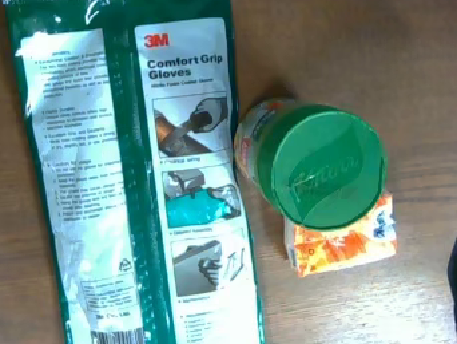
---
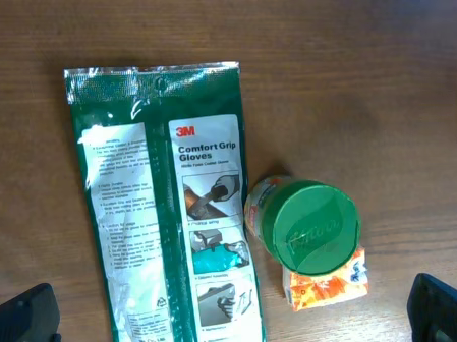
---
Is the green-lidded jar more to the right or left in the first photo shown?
Right
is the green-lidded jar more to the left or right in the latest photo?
Right
